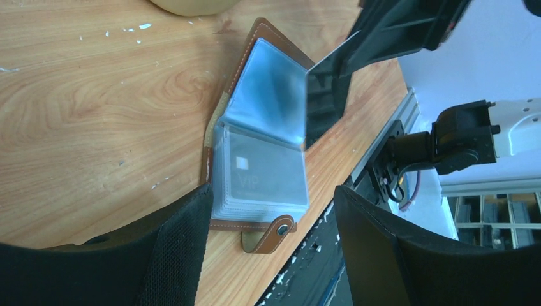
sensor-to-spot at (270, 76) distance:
209 millimeters
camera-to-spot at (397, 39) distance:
200 millimeters
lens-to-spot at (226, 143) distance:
193 millimeters
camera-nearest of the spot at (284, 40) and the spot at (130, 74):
the spot at (130, 74)
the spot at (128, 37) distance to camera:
169 millimeters
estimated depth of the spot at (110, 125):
153 millimeters
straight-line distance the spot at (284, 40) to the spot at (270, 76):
29 millimeters
